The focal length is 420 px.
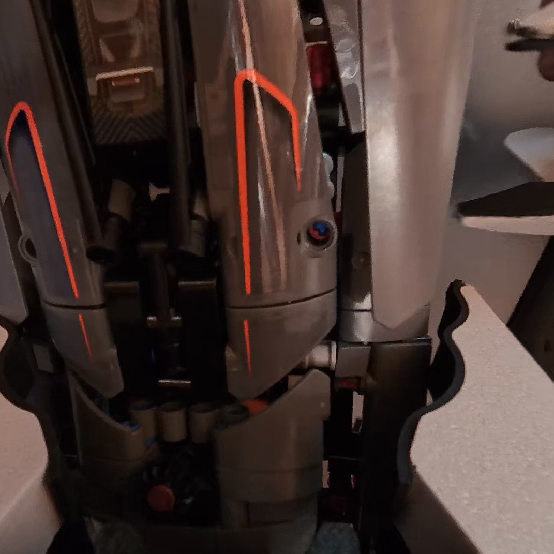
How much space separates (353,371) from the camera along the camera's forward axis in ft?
0.320

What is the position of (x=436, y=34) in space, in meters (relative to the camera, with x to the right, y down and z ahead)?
(0.026, -0.041, 0.079)

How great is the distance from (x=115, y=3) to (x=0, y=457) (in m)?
0.078

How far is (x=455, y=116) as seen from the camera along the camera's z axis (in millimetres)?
87

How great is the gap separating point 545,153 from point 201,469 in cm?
16.5

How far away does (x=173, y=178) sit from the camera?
0.076 meters

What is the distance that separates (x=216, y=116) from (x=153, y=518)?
0.298 ft

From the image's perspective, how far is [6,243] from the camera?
0.278 feet

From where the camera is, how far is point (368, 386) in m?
0.099

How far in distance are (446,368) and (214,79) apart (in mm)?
76

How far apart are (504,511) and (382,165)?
6.1 centimetres

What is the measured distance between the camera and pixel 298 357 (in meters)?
0.086

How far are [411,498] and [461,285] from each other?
0.074 metres

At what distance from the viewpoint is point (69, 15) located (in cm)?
7.6

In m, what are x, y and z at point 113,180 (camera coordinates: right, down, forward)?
(-0.034, -0.019, 0.083)

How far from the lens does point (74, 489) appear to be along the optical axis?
0.098 meters

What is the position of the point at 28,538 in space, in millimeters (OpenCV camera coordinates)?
(-39, 41, 58)

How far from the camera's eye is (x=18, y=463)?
0.204ft
